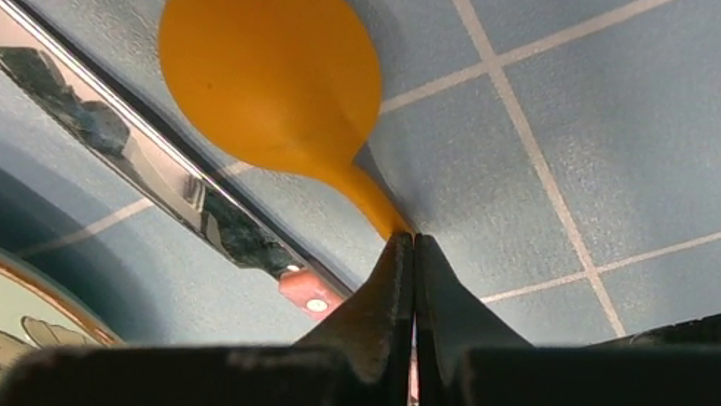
[request] Could you estimate how far the spoon is from the fingertips of the gripper (inches)? Answer in a sentence.
[reply] The gap between the jaw tips and the spoon is about 2.6 in.
[request] Relative to the TCP, is the pale green flower-printed plate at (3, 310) off to the right?
[reply] No
